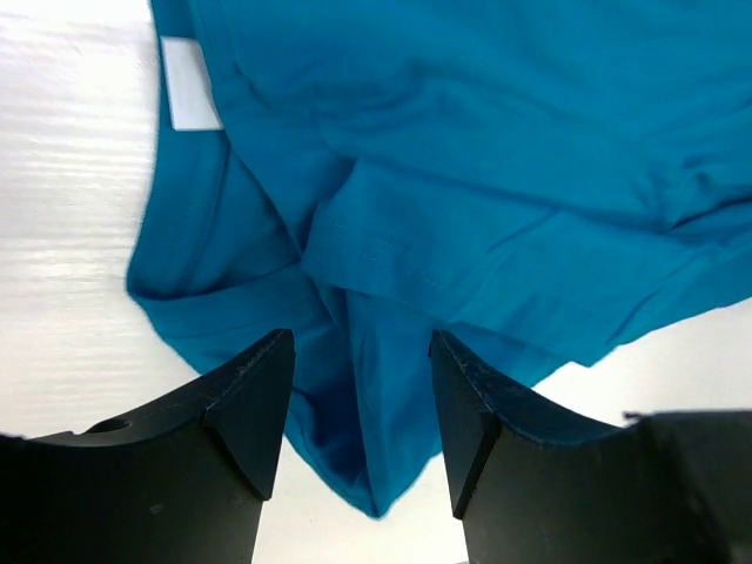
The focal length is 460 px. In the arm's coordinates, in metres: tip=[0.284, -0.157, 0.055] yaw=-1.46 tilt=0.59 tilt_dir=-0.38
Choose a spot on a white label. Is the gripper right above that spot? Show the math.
White label: at (189, 87)
Going straight down, the gripper lands at: (336, 297)
Gap right in the picture ≈ -0.044 m
Gap up in the picture ≈ 0.076 m
Picture right, in the arm's axes = (cos(yaw), sin(yaw)) = (cos(-1.46), sin(-1.46)) = (0.111, -0.994)
Picture up, in the arm's axes = (-sin(yaw), cos(yaw)) = (0.994, 0.111)
Move = gap right · picture right + gap up · picture up = -0.044 · (0.111, -0.994) + 0.076 · (0.994, 0.111) = (0.071, 0.052) m
Goal = tip + move = (0.284, -0.157) + (0.071, 0.052) = (0.355, -0.105) m
Distance to move = √(0.071² + 0.052²) = 0.088 m
Lined up (within 0.02 m)? 0.088 ≥ 0.02, so no
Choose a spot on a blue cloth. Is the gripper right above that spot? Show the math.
Blue cloth: at (515, 175)
Going straight down, the gripper lands at: (336, 297)
Gap right in the picture ≈ 0.077 m
Gap up in the picture ≈ 0.044 m
Picture right, in the arm's axes = (cos(yaw), sin(yaw)) = (cos(-1.46), sin(-1.46)) = (0.111, -0.994)
Picture up, in the arm's axes = (-sin(yaw), cos(yaw)) = (0.994, 0.111)
Move = gap right · picture right + gap up · picture up = 0.077 · (0.111, -0.994) + 0.044 · (0.994, 0.111) = (0.052, -0.072) m
Goal = tip + move = (0.284, -0.157) + (0.052, -0.072) = (0.336, -0.229) m
Distance to move = √(0.052² + (-0.072)²) = 0.089 m
Lined up (within 0.02 m)? 0.089 ≥ 0.02, so no
